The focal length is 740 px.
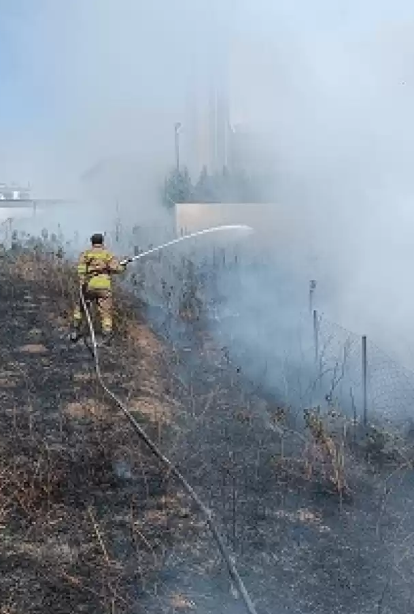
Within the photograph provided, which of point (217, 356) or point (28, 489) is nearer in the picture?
point (28, 489)

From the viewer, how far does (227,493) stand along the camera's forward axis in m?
4.37

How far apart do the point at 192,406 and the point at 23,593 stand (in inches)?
106

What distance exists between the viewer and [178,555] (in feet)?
12.0

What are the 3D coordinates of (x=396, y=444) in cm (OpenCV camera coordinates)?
(137, 99, 532)

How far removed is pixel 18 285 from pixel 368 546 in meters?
7.69

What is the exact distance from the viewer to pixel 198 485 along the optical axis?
4476 millimetres

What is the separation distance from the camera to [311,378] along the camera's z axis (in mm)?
7153

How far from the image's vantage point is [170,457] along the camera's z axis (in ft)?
15.9

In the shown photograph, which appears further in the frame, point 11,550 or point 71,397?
point 71,397

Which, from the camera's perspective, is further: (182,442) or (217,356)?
(217,356)

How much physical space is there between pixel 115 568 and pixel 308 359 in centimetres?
455

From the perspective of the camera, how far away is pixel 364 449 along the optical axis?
5268 mm

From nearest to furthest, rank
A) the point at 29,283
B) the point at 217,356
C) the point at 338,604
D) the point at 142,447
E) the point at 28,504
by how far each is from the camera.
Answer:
the point at 338,604 → the point at 28,504 → the point at 142,447 → the point at 217,356 → the point at 29,283

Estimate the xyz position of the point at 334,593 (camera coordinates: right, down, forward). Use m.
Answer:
(0.58, 1.32, 3.42)

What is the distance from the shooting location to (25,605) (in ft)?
10.6

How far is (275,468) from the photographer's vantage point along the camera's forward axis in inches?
187

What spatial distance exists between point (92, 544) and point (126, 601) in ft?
1.73

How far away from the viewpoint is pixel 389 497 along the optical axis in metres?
4.50

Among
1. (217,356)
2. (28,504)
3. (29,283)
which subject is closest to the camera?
(28,504)

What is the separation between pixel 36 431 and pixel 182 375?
73.9 inches

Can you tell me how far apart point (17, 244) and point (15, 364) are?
805 centimetres

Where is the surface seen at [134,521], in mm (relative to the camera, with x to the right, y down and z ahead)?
(-382, 1138, 3968)
